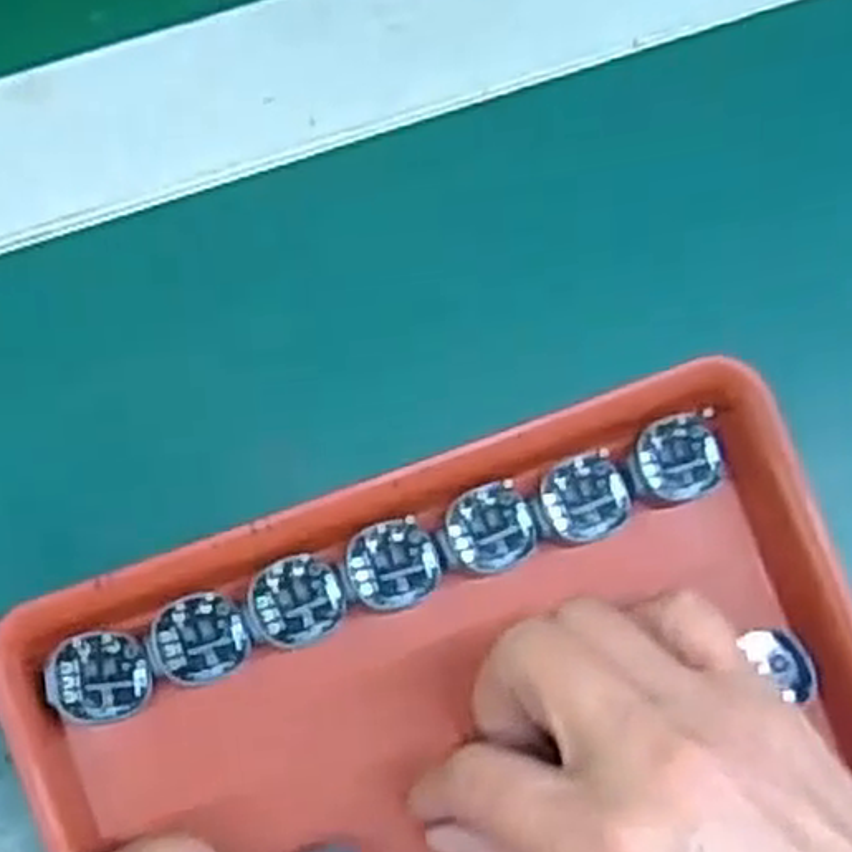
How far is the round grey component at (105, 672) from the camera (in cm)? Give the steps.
Endpoints: (42, 678), (154, 678)
Physical size ≈ 3.1 cm
Apparent size = 154 - 42 = 112 px
Focal length ≈ 1230 px
Distance from the camera = focal length × physical size / apparent size = 1230 × 3.1 / 112 = 34.0 cm
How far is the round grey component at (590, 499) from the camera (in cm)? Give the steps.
Endpoints: (536, 499), (632, 499)
Physical size ≈ 2.8 cm
Apparent size = 632 - 536 = 96 px
Distance from the camera = focal length × physical size / apparent size = 1230 × 2.8 / 96 = 35.9 cm
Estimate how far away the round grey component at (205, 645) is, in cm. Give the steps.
Endpoints: (146, 641), (252, 641)
Physical size ≈ 3.0 cm
Apparent size = 252 - 146 = 106 px
Distance from the camera = focal length × physical size / apparent size = 1230 × 3.0 / 106 = 34.8 cm
